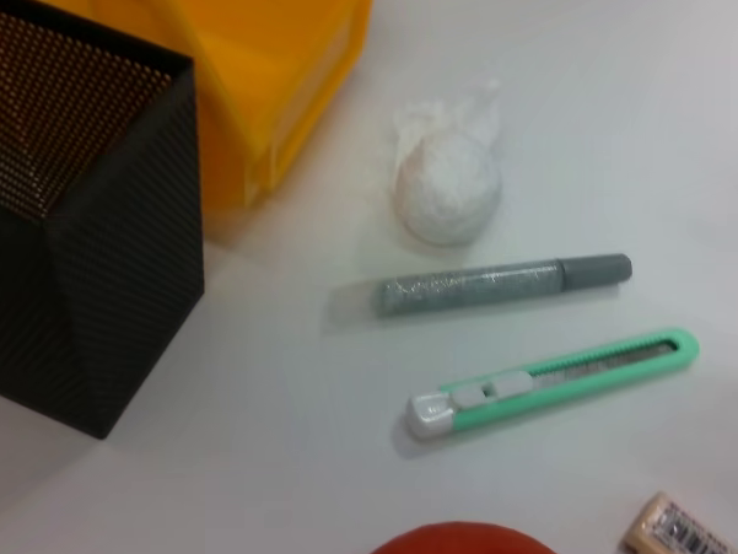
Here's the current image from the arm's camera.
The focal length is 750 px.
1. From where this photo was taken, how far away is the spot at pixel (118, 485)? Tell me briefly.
Measured from the camera, the spot at pixel (118, 485) is 24.2 centimetres away.
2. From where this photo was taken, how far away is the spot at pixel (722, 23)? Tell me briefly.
Measured from the camera, the spot at pixel (722, 23) is 47.7 centimetres away.
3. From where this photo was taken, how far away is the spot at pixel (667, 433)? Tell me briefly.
Measured from the camera, the spot at pixel (667, 433) is 28.9 centimetres away.
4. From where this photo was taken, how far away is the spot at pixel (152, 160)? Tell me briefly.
Measured from the camera, the spot at pixel (152, 160) is 20.4 centimetres away.
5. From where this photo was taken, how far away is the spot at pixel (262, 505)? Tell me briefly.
Measured from the camera, the spot at pixel (262, 505) is 24.6 centimetres away.
